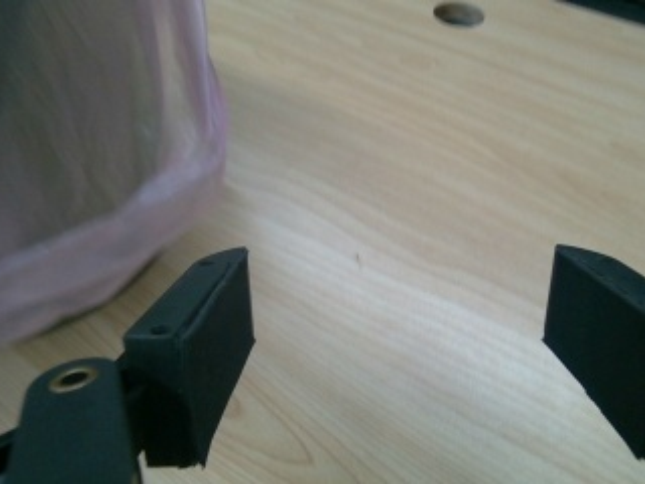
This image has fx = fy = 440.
I'd like to know the distance between the spot at <603, 420> and the spot at <569, 240>. (Unit: metres) Around 0.104 metres
Compared with the spot at <603, 420>, is the spot at <228, 154> farther from the camera? Reply YES or NO. YES
I want to know how far the spot at <541, 140> is from the camera. (Unit: metres) Around 0.304 metres
How much distance separates the camera from the spot at <259, 285>, in metres? Around 0.245 metres
Can you tell me which is farther away, the spot at <569, 240> or the spot at <349, 366>? The spot at <569, 240>
what's the real distance the spot at <228, 154> to the spot at <259, 285>
(Unit: metres) Around 0.107 metres
How much distance lies between the spot at <349, 366> and the spot at <541, 140>, point to point, in metres? Around 0.217 metres
